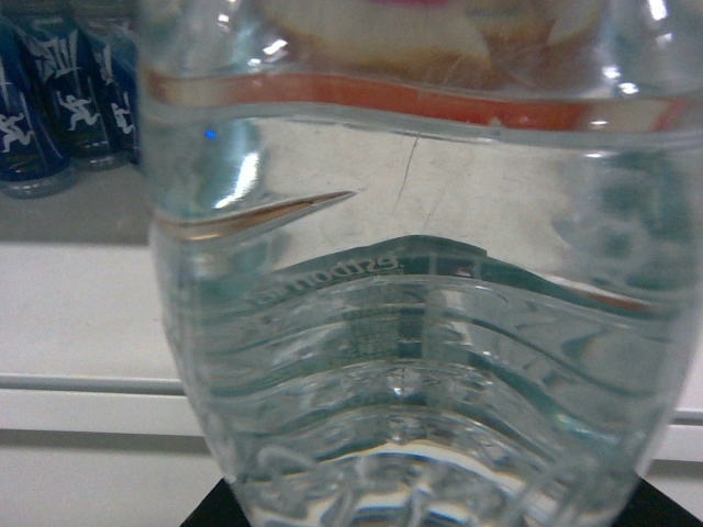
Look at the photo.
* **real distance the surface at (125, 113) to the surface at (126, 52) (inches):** 2.3
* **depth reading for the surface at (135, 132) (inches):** 17.1
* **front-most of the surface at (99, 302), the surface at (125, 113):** surface at (99, 302)
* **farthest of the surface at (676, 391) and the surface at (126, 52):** surface at (126, 52)
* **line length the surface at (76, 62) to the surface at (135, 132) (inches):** 3.0
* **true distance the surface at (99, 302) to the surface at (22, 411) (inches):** 3.1
